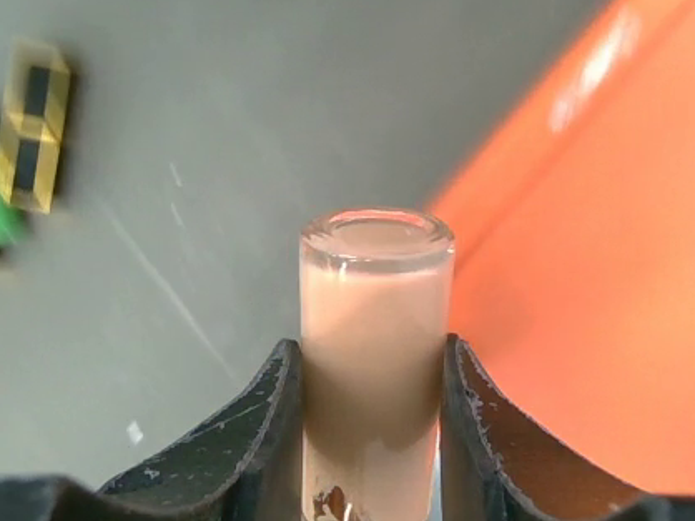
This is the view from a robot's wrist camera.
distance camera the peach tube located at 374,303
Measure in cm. 12.1
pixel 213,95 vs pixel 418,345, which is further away pixel 213,95
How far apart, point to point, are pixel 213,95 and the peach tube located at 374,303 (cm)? 25.1
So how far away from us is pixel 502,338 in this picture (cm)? 19.7
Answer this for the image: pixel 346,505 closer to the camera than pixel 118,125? Yes.
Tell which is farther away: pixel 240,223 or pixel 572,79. pixel 240,223
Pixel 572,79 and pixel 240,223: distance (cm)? 20.6
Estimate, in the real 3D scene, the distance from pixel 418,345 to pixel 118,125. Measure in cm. 27.3
